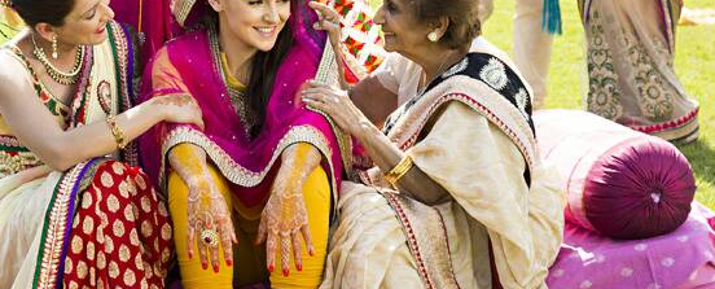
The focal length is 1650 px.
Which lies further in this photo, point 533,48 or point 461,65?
point 533,48

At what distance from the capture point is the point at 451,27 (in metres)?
4.27

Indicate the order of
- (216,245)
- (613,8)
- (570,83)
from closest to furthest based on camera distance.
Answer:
1. (216,245)
2. (613,8)
3. (570,83)

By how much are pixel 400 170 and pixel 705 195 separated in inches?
93.1

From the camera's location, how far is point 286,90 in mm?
4408

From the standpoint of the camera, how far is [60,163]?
413cm

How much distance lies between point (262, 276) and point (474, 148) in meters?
0.67

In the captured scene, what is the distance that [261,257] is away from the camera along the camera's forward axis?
437cm

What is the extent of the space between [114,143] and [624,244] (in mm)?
1422

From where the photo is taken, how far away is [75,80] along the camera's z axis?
432 cm

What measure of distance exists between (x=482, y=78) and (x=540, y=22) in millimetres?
3103

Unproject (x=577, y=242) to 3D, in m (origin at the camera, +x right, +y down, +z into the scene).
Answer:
(0.60, 0.27, 4.64)

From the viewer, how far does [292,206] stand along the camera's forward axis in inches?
164

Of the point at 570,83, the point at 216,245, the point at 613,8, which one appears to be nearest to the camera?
the point at 216,245

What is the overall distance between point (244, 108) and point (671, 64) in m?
2.95

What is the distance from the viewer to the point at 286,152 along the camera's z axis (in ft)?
13.9

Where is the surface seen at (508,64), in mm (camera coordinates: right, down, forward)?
(391, -210, 4371)

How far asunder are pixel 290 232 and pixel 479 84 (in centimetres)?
61

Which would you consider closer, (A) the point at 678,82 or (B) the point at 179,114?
(B) the point at 179,114

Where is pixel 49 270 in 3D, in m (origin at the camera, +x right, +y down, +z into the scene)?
(-0.76, 0.31, 4.06)

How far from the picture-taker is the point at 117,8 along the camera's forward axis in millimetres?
4643

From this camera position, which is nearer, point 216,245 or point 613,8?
point 216,245

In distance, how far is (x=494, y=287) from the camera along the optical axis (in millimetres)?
4316
